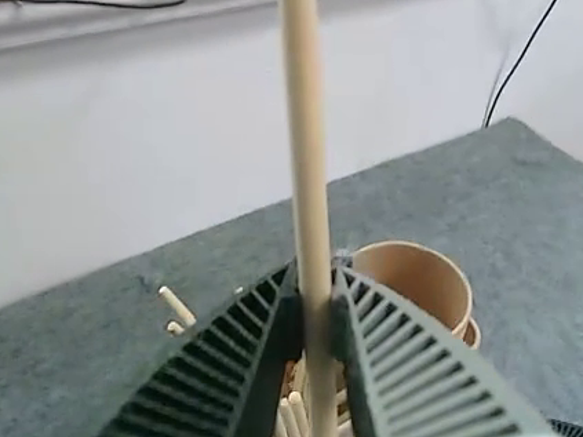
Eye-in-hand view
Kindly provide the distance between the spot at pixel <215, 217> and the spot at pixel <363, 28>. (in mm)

251 millimetres.

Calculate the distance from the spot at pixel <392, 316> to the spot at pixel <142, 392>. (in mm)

44 millimetres.

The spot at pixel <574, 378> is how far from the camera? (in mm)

518 millimetres.

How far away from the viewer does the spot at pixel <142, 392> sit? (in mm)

98 millimetres.

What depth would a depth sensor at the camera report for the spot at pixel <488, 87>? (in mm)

795 millimetres.

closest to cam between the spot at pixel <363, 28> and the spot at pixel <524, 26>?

The spot at pixel <363, 28>.

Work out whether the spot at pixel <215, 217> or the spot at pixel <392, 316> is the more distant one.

The spot at pixel <215, 217>.

